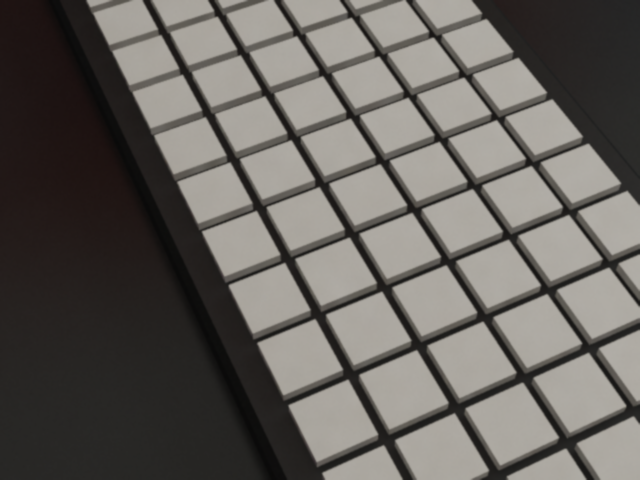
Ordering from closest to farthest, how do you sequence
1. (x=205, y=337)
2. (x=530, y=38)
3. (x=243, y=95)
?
(x=205, y=337) < (x=243, y=95) < (x=530, y=38)

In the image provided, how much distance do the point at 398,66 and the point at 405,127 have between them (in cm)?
2.5

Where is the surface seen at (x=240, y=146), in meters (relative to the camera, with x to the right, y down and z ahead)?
(-0.023, -0.027, 0.293)

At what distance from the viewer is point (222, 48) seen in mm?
316

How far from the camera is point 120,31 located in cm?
32.1

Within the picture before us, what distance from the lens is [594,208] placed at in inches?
10.98

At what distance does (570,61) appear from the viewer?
335 mm

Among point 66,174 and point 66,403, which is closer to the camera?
point 66,403

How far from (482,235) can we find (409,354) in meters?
0.04

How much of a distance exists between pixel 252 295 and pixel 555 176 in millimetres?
92

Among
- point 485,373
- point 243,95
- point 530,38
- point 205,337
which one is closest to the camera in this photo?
point 485,373

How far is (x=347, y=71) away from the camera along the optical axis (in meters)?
0.31

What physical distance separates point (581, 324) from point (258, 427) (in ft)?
0.28

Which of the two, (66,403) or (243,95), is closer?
(66,403)

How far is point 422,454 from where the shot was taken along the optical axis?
238 mm

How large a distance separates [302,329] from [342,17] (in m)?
0.12

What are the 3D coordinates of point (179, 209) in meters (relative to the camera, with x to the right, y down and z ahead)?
(-0.039, -0.008, 0.284)

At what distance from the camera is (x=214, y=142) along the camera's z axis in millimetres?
294

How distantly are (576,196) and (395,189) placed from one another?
1.96 inches

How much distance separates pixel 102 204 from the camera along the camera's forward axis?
30.3 centimetres

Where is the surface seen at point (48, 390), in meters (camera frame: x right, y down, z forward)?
(-0.071, 0.039, 0.268)

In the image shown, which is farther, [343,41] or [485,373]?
[343,41]

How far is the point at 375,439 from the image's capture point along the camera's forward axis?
0.798ft
